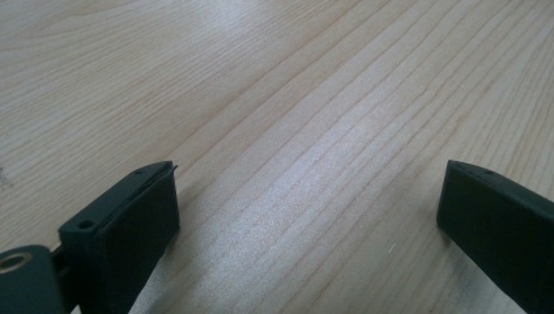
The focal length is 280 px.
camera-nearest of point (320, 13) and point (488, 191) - point (488, 191)
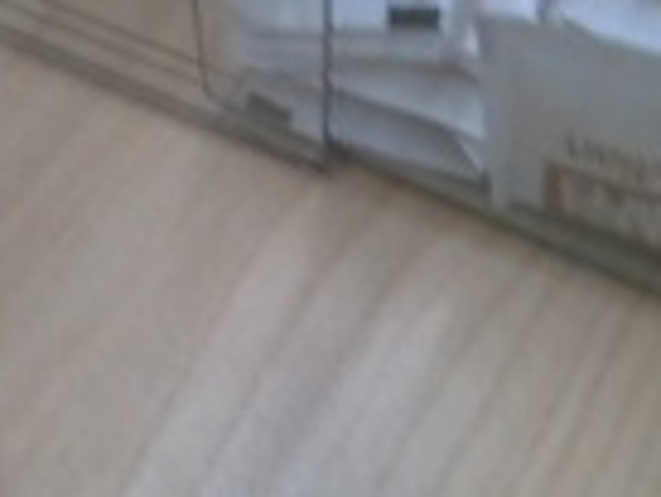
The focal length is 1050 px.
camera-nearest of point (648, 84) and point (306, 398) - point (648, 84)
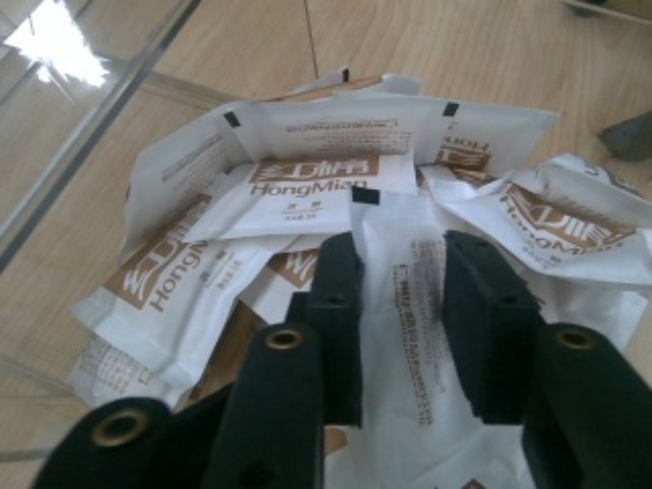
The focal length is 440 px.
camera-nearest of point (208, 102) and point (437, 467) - point (437, 467)
